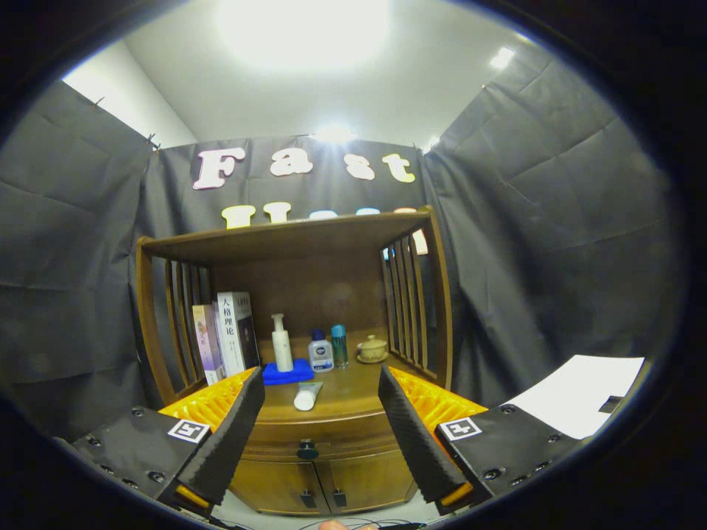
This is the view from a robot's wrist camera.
From the camera, how far is the surface at column 177, row 170? Don't use digits. -> ninety-nine centimetres
How far does the camera sit from the white tube @ column 308, row 396? Don't use digits. -> thirty-eight centimetres
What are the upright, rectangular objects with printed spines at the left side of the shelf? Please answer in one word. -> Books
How far does the camera sit from the dark round knob @ column 307, row 449? Don't use digits. -> thirty centimetres
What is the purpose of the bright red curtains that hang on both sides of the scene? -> The hangings on both sides are black rather than red, and their purpose is not evident from the photo.
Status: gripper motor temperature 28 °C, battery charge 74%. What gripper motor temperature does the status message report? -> The status message reports a gripper motor temperature of 28 °C.
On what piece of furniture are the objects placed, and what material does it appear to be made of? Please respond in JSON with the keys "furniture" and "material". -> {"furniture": "cabinet", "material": "wood"}
